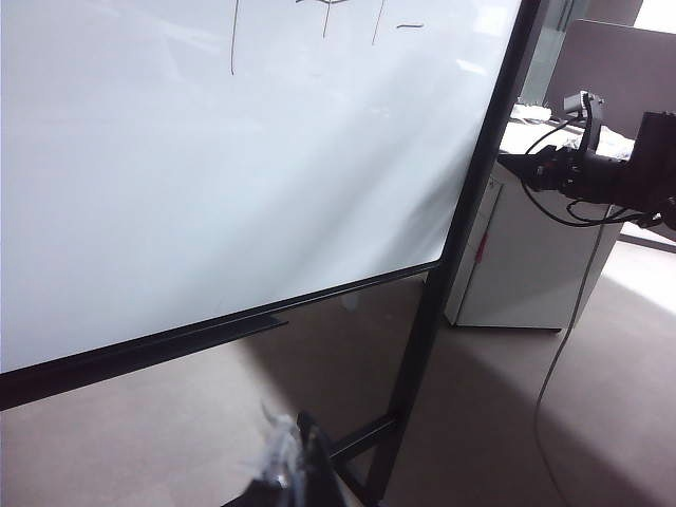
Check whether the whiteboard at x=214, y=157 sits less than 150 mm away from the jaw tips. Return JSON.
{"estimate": false}
